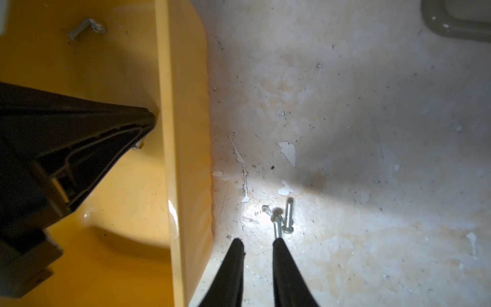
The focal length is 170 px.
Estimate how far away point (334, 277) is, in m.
0.144
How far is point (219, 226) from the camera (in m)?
0.155
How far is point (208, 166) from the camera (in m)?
0.138
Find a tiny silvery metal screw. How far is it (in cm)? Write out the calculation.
Position in the image: (287, 227)
Edge pixels: (287, 233), (288, 198)
Size in the image = √((288 - 287)² + (233 - 198)²) = 35 px
True size ≈ 2.9 cm
Depth = focal length × true size / size in the image = 170 × 2.9 / 35 = 14.1 cm
